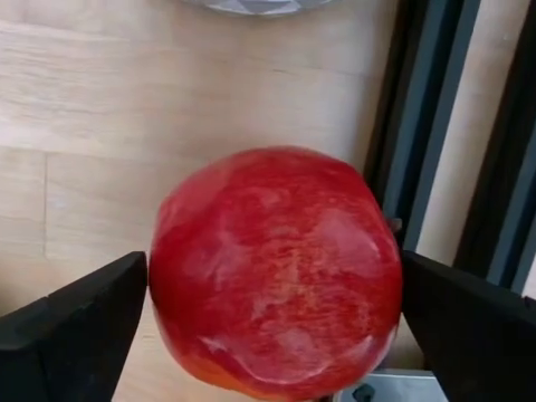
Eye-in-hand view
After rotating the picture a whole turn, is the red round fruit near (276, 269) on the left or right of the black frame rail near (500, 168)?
left

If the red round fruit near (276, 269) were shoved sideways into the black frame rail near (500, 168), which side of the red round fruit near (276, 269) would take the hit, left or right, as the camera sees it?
right

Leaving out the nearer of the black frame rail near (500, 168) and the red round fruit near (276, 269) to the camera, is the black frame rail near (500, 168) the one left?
yes

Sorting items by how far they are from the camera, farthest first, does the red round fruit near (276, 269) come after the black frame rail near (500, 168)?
yes

